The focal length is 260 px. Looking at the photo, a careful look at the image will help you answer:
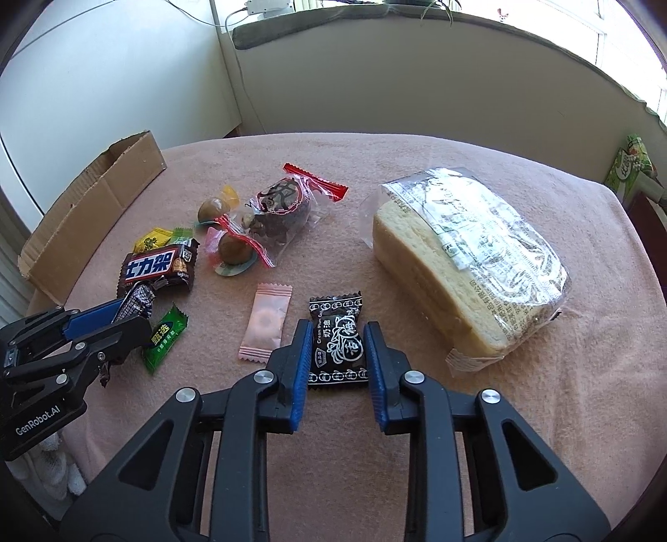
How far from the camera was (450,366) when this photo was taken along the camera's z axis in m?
0.109

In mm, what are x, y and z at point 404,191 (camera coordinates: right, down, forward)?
(36, -37, 126)

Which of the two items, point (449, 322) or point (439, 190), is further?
point (439, 190)

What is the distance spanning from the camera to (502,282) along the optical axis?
95 millimetres

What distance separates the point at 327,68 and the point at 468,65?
1.108 feet

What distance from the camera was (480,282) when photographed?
0.099 m

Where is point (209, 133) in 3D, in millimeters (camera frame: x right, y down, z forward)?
(-346, -359, 584)

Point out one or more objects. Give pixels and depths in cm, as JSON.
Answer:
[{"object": "small black plum candy", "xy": [337, 340], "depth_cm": 11.8}, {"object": "bread pack", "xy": [467, 259], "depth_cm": 10.7}, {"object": "pink sachet", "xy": [267, 325], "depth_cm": 13.4}, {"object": "green candy", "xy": [165, 338], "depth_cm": 12.8}]

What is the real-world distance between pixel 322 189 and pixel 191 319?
126mm

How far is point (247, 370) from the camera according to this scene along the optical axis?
121 millimetres

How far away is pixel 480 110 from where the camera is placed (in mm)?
463

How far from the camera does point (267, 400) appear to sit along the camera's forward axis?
71 mm

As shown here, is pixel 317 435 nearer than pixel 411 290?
Yes

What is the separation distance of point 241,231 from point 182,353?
8.7 centimetres

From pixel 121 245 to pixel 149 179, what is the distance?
12.1 cm

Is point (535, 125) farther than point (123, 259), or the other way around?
point (535, 125)

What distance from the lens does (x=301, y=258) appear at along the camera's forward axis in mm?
165

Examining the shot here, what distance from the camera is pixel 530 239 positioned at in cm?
11.2
